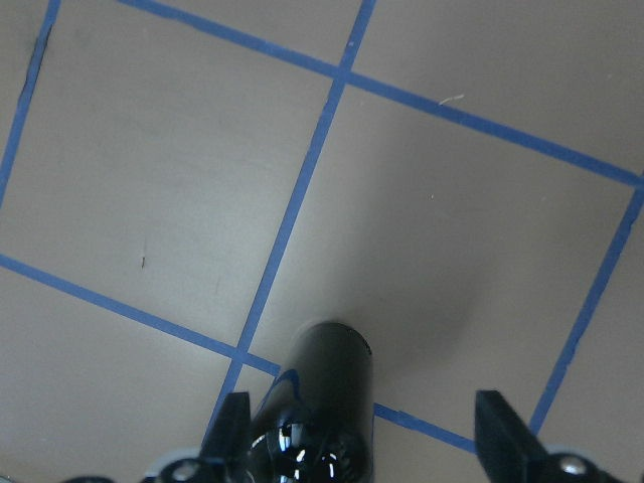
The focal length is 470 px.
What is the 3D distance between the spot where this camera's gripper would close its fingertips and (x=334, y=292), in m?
0.213

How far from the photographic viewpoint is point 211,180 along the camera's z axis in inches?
14.72

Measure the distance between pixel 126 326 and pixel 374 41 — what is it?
30.6 cm

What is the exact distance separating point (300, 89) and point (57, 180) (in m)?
0.216

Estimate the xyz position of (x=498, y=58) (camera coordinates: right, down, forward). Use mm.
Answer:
(128, -135, 345)

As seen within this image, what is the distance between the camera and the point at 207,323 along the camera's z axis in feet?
1.263

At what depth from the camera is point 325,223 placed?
1.208 ft

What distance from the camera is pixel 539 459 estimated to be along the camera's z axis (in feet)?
0.365

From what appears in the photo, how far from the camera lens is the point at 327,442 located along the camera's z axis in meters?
0.211

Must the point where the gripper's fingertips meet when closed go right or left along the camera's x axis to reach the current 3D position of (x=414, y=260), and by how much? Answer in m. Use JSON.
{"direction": "right", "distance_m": 0.057}

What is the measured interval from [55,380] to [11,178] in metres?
0.177

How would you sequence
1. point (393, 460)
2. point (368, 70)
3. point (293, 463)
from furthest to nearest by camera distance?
point (393, 460) → point (368, 70) → point (293, 463)

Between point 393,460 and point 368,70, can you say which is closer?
point 368,70

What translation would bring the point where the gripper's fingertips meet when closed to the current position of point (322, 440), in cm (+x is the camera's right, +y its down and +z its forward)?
(-1.4, 3.2, 5.0)

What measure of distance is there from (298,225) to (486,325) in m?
0.167

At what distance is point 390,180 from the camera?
360 mm

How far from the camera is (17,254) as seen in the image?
15.59 inches

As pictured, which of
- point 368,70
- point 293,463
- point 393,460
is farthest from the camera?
point 393,460

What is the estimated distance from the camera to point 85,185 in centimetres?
38.5

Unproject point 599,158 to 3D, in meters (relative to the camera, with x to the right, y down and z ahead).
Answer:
(0.202, -0.061, 0.345)

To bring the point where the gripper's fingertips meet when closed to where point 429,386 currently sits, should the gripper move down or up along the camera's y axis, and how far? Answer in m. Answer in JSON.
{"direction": "down", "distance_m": 0.058}

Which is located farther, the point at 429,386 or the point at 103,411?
the point at 103,411

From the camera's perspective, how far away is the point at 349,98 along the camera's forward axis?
35.8 cm

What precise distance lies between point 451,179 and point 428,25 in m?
0.116

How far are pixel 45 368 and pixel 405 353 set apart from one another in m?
0.309

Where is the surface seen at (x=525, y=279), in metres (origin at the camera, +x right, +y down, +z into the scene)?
(0.153, 0.030, 0.357)

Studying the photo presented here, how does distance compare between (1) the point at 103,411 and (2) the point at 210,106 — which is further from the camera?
(1) the point at 103,411
